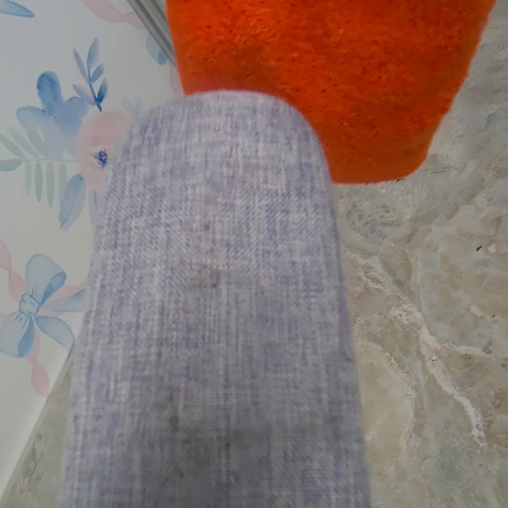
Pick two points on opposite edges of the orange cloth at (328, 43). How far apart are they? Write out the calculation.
Actual size ≈ 12.0 cm
Edges: (174, 43), (478, 43)
Apparent size = 478 − 174 = 304 px
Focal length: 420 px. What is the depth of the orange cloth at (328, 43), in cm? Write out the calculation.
Distance = focal length × actual size ÷ apparent size = 420 × 12.0 ÷ 304 = 16.6 cm
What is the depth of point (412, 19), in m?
0.151
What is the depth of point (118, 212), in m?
0.093
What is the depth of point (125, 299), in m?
0.085
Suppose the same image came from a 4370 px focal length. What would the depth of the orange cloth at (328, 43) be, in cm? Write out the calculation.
Distance = focal length × actual size ÷ apparent size = 4370 × 12.0 ÷ 304 = 172.5 cm
